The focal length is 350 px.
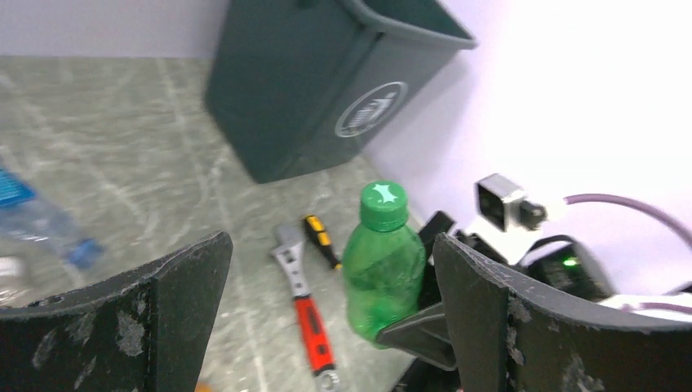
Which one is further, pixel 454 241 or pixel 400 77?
pixel 400 77

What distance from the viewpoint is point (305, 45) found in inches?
16.94

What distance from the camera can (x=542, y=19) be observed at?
1.942ft

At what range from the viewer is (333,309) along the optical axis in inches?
21.28

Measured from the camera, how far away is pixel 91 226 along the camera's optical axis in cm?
42.5

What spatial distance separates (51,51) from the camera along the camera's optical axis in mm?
530

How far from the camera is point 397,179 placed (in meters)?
0.860

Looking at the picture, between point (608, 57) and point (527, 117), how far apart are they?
14.5 cm

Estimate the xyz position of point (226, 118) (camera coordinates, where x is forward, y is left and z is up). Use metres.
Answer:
(0.603, 0.204, 0.136)

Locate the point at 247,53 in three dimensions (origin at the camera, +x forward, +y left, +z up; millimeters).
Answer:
(511, 142, 211)

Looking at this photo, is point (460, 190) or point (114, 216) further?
point (460, 190)

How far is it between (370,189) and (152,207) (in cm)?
38.1

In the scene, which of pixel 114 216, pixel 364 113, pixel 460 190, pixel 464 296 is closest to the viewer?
pixel 464 296

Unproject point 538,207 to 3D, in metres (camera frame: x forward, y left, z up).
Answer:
(0.291, -0.161, -0.007)

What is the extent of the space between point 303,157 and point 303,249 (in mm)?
153

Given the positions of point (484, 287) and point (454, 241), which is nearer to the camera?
point (484, 287)

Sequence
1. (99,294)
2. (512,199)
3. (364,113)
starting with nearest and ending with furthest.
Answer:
(99,294)
(512,199)
(364,113)

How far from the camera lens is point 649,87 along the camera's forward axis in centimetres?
53.7

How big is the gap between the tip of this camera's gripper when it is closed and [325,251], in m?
0.435

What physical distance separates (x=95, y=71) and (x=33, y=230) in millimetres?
301

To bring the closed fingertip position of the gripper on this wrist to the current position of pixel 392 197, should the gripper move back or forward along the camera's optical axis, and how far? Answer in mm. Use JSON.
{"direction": "forward", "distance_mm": 71}

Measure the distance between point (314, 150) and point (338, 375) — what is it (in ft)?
1.121

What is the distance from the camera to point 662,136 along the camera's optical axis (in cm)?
54.4

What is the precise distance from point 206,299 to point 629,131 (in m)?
0.690

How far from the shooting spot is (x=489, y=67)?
66.5 centimetres

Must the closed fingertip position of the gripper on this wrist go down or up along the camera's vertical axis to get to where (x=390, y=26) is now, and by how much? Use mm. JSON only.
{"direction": "up", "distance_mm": 202}

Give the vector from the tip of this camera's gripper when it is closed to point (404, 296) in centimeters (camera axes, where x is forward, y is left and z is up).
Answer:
(10.8, -4.9, -5.4)
